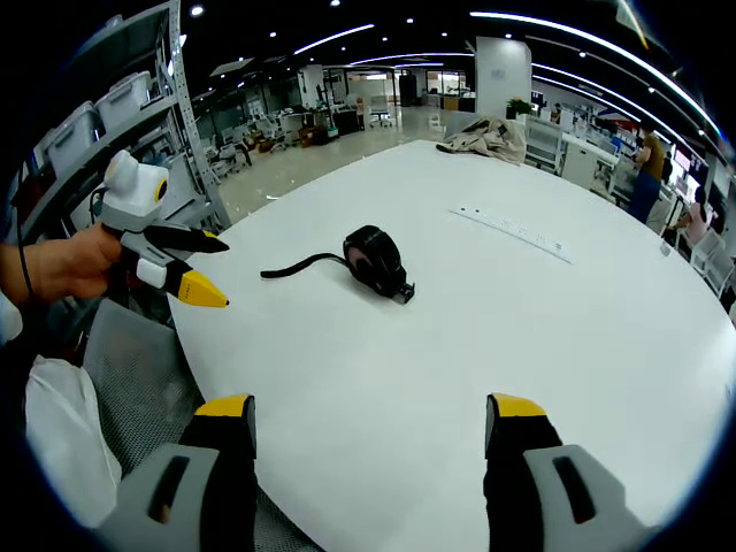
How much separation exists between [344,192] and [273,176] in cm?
316.2

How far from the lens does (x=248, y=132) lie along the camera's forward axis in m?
4.122

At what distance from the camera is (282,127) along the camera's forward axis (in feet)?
13.841

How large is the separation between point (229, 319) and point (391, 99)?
264.78 inches

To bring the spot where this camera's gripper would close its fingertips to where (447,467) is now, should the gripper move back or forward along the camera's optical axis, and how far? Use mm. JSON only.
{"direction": "forward", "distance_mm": 59}

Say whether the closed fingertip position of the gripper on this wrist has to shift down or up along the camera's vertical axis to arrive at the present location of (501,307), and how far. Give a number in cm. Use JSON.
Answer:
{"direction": "up", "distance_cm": 2.8}

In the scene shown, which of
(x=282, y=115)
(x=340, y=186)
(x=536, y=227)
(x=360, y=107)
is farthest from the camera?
(x=360, y=107)

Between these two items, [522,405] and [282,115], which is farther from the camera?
[282,115]

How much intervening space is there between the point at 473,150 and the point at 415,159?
11.32 inches

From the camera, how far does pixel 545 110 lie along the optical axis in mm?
3080

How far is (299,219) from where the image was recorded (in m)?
0.543

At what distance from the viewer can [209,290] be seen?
18.7 centimetres

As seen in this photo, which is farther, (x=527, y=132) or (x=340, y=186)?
(x=527, y=132)

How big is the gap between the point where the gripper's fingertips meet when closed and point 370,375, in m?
0.151

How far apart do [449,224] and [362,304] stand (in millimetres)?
256

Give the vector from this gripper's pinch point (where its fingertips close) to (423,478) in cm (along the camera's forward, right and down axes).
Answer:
(5.5, 4.6, 13.1)

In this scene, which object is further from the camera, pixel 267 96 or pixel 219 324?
pixel 267 96

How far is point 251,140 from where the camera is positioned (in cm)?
423.6

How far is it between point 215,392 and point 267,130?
5.684m

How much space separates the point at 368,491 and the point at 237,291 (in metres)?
0.375

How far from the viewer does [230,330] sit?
1.089 ft

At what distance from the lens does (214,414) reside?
77mm

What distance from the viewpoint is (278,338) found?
0.316m

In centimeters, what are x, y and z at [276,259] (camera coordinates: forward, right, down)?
(44.3, -18.6, -4.8)

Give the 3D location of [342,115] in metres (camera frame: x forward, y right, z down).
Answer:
(4.200, -0.645, -3.537)

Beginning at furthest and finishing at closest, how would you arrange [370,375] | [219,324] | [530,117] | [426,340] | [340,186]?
[530,117] > [340,186] > [219,324] > [426,340] > [370,375]

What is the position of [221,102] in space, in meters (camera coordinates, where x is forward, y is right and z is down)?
(3.689, -3.576, -4.278)
